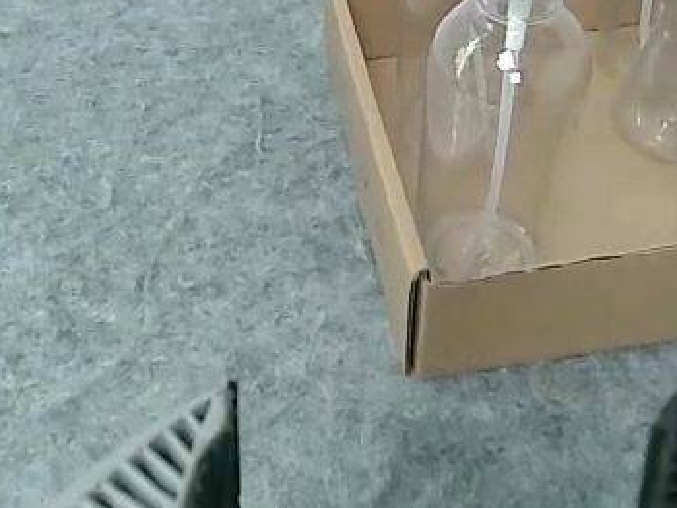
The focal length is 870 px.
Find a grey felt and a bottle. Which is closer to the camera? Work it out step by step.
Grey felt: pixel (35, 189), depth ≈ 30.1 cm
Bottle: pixel (511, 53), depth ≈ 21.7 cm
Comparison: 21.7 < 30.1
Answer: bottle
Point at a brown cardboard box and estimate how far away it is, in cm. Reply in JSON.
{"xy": [631, 282], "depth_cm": 22.9}
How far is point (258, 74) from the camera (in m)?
0.330
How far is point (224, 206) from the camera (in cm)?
28.9
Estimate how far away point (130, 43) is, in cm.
34.9
